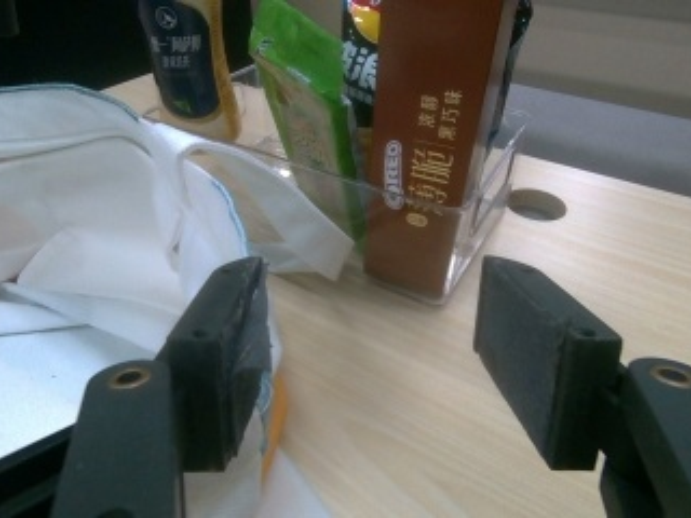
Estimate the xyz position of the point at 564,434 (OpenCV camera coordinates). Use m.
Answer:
(0.036, 0.029, 0.077)

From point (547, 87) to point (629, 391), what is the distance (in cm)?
157.2

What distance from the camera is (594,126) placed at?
199.1cm

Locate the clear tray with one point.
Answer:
(476, 216)

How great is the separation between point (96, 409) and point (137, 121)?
0.16 metres

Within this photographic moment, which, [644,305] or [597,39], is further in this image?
[597,39]

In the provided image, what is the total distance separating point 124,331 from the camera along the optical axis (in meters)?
0.27

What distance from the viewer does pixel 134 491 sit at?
4.8cm

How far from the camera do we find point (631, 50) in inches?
50.11

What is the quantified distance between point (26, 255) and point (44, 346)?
0.234 ft

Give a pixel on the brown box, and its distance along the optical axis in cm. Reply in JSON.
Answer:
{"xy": [428, 139], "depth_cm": 23.9}

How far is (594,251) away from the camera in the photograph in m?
0.35

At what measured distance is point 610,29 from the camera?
127.3cm

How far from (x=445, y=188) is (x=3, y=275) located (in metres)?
0.28

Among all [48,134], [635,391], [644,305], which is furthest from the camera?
[644,305]

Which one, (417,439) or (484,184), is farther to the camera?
(484,184)

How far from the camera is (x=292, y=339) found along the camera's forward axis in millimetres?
284

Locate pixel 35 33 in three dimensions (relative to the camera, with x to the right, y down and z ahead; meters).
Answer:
(-0.758, -0.552, 1.115)

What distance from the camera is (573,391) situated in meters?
0.07
